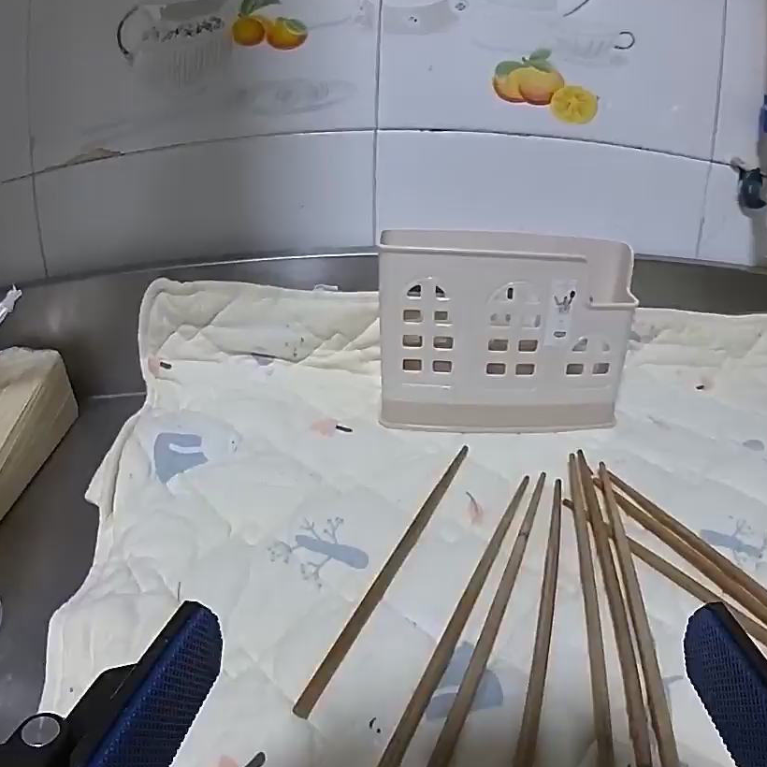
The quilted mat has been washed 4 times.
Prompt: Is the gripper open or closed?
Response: The gripper is open.

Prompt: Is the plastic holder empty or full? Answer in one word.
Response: Empty

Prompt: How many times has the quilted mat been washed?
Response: The quilted mat has been washed 4 times.

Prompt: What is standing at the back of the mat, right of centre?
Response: It is a cream plastic holder with window-shaped cutouts.

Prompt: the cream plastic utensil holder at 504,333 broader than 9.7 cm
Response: Yep.

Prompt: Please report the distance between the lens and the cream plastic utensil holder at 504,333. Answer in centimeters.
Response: 40.4 cm.

